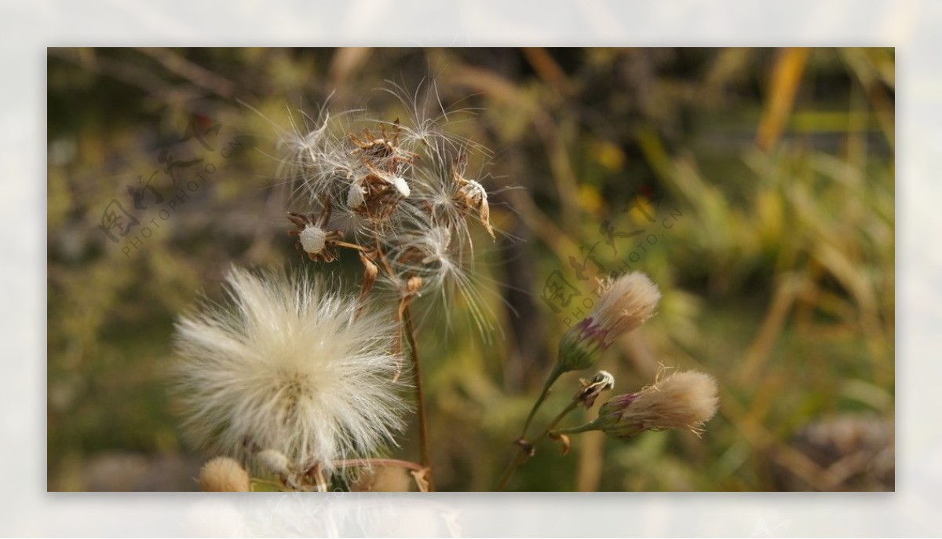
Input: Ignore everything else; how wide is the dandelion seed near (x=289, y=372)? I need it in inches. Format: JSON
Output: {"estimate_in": 1.1}
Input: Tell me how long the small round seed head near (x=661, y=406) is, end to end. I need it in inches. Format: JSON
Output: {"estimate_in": 0.6}
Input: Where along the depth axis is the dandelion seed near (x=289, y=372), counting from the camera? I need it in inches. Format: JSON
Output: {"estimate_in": 6.3}
